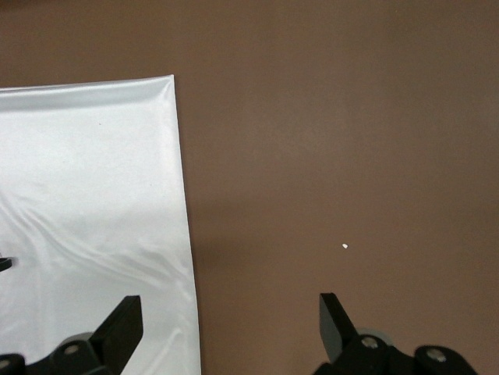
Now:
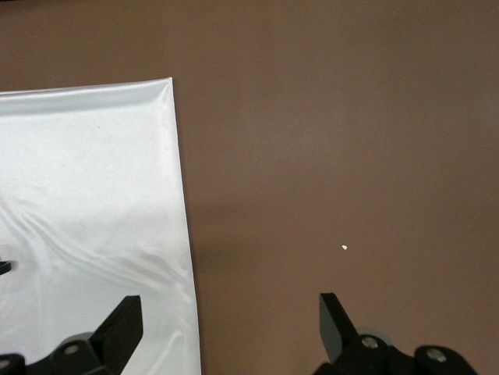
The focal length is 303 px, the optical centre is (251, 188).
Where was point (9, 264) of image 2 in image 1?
[10, 260]
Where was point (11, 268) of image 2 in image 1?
[11, 264]
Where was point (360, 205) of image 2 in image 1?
[361, 204]
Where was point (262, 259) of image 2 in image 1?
[262, 258]
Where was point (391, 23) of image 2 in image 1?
[394, 22]
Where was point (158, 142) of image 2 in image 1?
[159, 140]
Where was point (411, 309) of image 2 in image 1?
[411, 309]
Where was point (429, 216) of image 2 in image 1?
[430, 215]
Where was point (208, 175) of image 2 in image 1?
[209, 173]
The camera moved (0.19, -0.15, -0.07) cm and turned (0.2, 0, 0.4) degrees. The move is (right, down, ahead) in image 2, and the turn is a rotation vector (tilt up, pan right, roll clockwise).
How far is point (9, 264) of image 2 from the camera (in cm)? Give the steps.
Same point in image 1: (10, 260)
Lens distortion: small
With the camera's turn undone = (10, 260) rotated by (-0.2, 0, -0.4) degrees = (10, 263)
Parallax in x = 10 − 9 = 1 px, too small to triangulate
Depth by eye ≈ 57.0 cm
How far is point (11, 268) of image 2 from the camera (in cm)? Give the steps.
Same point in image 1: (11, 264)
Lens distortion: small
With the camera's turn undone = (11, 264) rotated by (-0.2, 0, -0.4) degrees = (11, 267)
Parallax in y = 267 − 268 = -1 px, too small to triangulate
Depth by eye ≈ 58.2 cm
